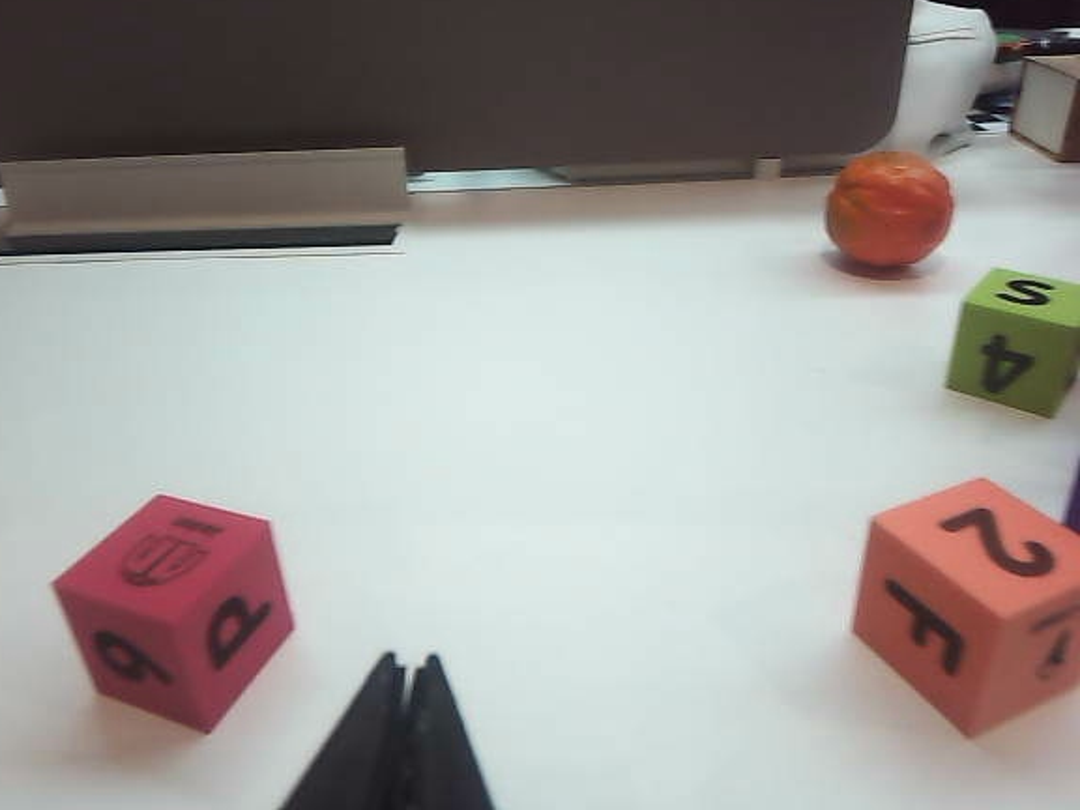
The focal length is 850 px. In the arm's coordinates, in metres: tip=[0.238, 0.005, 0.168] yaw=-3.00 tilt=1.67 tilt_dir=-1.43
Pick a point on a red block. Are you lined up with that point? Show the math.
Red block: pixel (178, 608)
Going straight down, the gripper lands: below the image
Gap right in the image ≈ -0.095 m
Gap up in the image ≈ 0.131 m
Image right, in the arm's axes = (cos(yaw), sin(yaw)) = (cos(-3.00), sin(-3.00)) = (-0.990, -0.141)
Image up, in the arm's axes = (-sin(yaw), cos(yaw)) = (0.141, -0.990)
Move = gap right × image right + gap up × image up = -0.095 × (-0.990, -0.141) + 0.131 × (0.141, -0.990) = (0.113, -0.116) m
Goal = tip + move = (0.238, 0.005) + (0.113, -0.116) = (0.351, -0.111) m
Distance to move = √(0.113² + (-0.116)²) = 0.162 m
Lined up (within 0.02 m)? 0.162 ≥ 0.02, so no
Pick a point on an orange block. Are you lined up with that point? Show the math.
Orange block: pixel (976, 605)
Going straight down, the gripper lands: below the image
Gap right in the image ≈ 0.141 m
Gap up in the image ≈ 0.125 m
Image right, in the arm's axes = (cos(yaw), sin(yaw)) = (cos(-3.00), sin(-3.00)) = (-0.990, -0.141)
Image up, in the arm's axes = (-sin(yaw), cos(yaw)) = (0.141, -0.990)
Move = gap right × image right + gap up × image up = 0.141 × (-0.990, -0.141) + 0.125 × (0.141, -0.990) = (-0.122, -0.144) m
Goal = tip + move = (0.238, 0.005) + (-0.122, -0.144) = (0.116, -0.139) m
Distance to move = √((-0.122)² + (-0.144)²) = 0.189 m
Lined up (within 0.02 m)? 0.189 ≥ 0.02, so no
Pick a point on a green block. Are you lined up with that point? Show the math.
Green block: pixel (1017, 339)
Going straight down, the gripper lands: below the image
Gap right in the image ≈ 0.246 m
Gap up in the image ≈ 0.305 m
Image right, in the arm's axes = (cos(yaw), sin(yaw)) = (cos(-3.00), sin(-3.00)) = (-0.990, -0.141)
Image up, in the arm's axes = (-sin(yaw), cos(yaw)) = (0.141, -0.990)
Move = gap right × image right + gap up × image up = 0.246 × (-0.990, -0.141) + 0.305 × (0.141, -0.990) = (-0.201, -0.337) m
Goal = tip + move = (0.238, 0.005) + (-0.201, -0.337) = (0.037, -0.332) m
Distance to move = √((-0.201)² + (-0.337)²) = 0.392 m
Lined up (within 0.02 m)? 0.392 ≥ 0.02, so no
